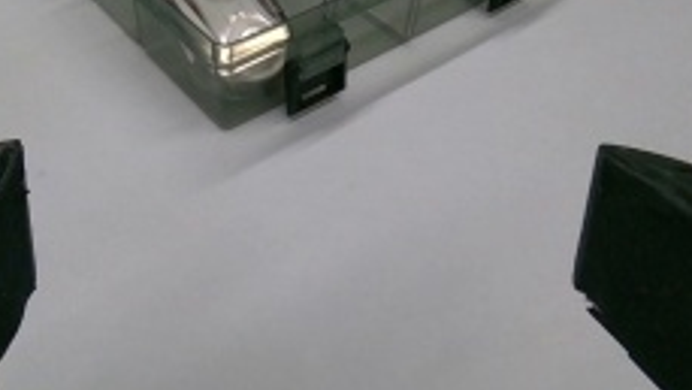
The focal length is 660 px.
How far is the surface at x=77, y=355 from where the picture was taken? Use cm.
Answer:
18.0cm
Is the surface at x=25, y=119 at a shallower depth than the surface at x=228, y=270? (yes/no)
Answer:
no
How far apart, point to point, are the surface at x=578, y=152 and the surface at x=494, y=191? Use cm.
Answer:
4.1cm
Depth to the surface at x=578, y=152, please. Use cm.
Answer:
25.7cm
